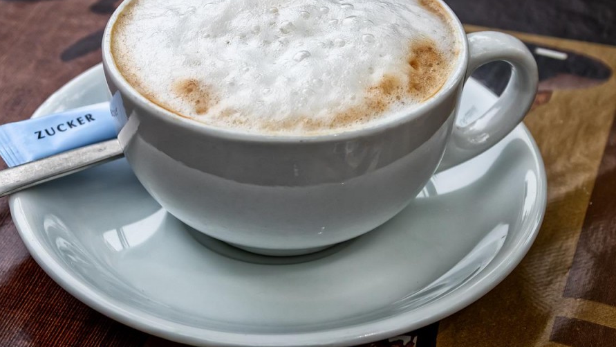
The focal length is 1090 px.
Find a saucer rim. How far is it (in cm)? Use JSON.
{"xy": [285, 339], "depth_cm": 27.5}
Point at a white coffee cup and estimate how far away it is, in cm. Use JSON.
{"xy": [318, 164], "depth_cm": 28.3}
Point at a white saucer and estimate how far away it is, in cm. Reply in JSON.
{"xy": [283, 291], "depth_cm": 30.9}
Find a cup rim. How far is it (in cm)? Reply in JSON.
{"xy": [280, 137], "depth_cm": 27.6}
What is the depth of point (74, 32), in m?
0.45
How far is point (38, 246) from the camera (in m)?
0.30
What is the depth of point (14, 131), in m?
0.35
